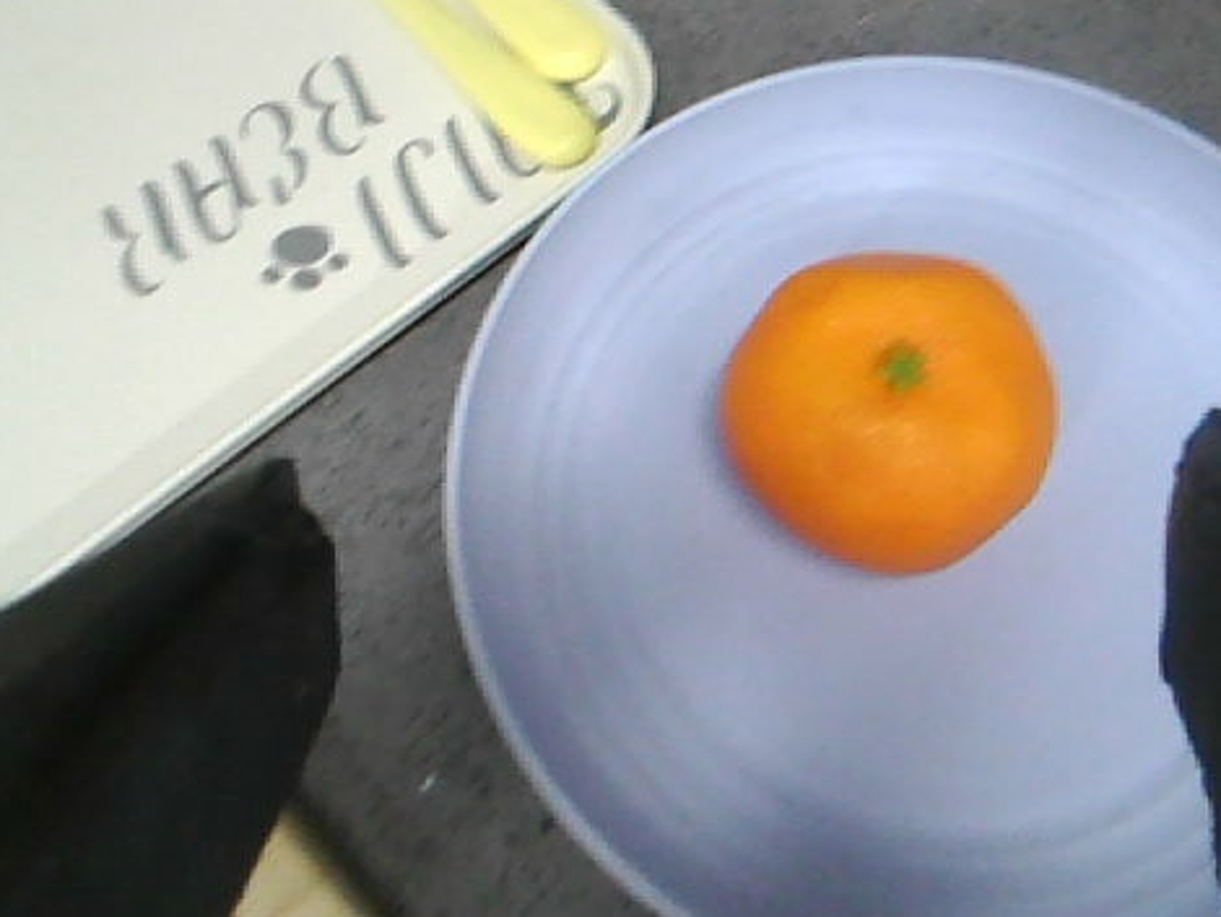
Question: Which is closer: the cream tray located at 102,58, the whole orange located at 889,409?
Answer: The whole orange.

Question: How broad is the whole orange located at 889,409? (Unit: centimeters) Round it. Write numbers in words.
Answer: Seven centimetres.

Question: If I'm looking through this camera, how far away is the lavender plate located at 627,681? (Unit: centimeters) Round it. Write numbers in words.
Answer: Twenty-nine centimetres.

